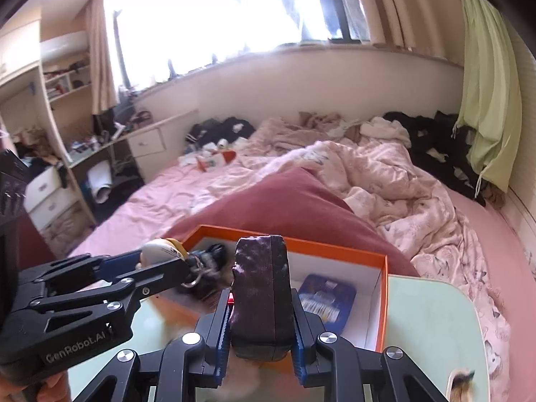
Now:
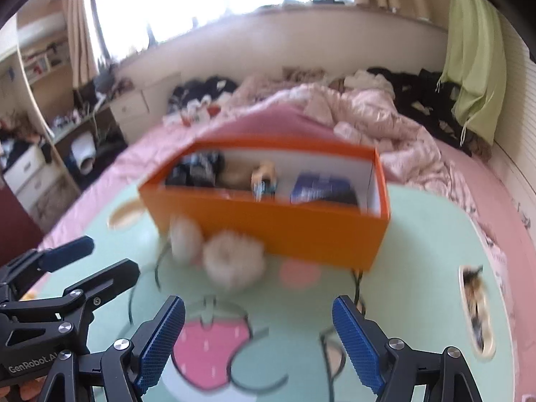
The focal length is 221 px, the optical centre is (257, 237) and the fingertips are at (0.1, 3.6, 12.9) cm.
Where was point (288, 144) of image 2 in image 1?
[296, 245]
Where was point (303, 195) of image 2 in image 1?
[304, 302]
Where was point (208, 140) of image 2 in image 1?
[215, 228]
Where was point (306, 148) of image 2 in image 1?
[315, 252]
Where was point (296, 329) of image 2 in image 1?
out of view
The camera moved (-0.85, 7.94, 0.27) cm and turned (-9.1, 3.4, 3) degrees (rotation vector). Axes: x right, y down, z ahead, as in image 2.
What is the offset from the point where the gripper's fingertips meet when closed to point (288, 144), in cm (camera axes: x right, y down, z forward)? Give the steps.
Match in image 1: (296, 245)
Lens distortion: too large to triangulate
Estimated depth ≈ 24.6 cm
Right of the camera ≈ 3.7 cm
Down from the camera ≈ -11.1 cm
From the fingertips = (right, down, depth) − fingertips = (3.7, -11.1, 24.6) − (0.1, 3.6, 12.9) = (3.6, -14.7, 11.7) cm
Between the fingers? no
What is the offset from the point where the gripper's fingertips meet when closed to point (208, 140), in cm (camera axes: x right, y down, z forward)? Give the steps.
Match in image 1: (215, 228)
Lens distortion: too large to triangulate
Estimated depth ≈ 27.7 cm
Right of the camera ≈ -6.7 cm
Down from the camera ≈ -13.3 cm
From the fingertips = (right, down, depth) − fingertips = (-6.7, -13.3, 27.7) − (0.1, 3.6, 12.9) = (-6.8, -16.9, 14.8) cm
Between the fingers? no
